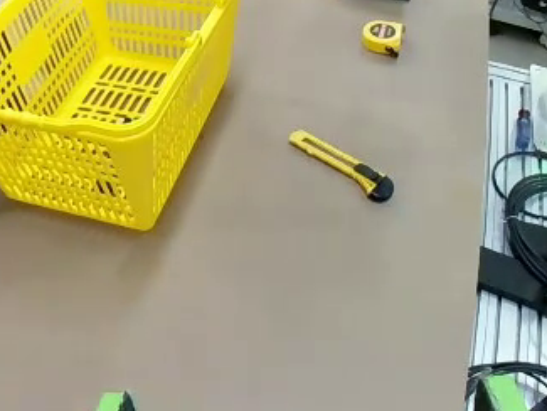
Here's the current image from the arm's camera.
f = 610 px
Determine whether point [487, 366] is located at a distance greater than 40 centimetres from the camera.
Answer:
Yes
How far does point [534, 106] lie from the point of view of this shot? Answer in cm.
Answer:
It's 100.2 centimetres away.
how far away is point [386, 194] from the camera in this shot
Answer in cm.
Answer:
Around 68.3 centimetres.
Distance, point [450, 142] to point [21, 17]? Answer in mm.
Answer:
Somewhere around 547 millimetres.
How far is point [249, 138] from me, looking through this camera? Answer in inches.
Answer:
The camera is 29.3 inches from point [249, 138].
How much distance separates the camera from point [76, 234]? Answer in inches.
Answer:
Looks like 25.5 inches.
